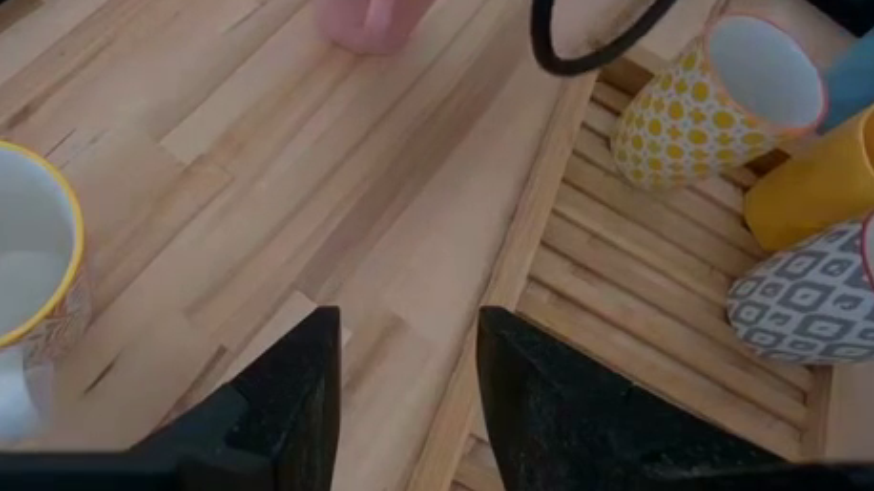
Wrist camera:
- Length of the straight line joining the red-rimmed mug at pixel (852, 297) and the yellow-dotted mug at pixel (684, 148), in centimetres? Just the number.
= 12.3
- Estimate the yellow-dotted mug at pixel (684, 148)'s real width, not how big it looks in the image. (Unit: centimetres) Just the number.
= 7.8
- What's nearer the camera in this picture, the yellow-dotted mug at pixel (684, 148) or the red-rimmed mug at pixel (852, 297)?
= red-rimmed mug
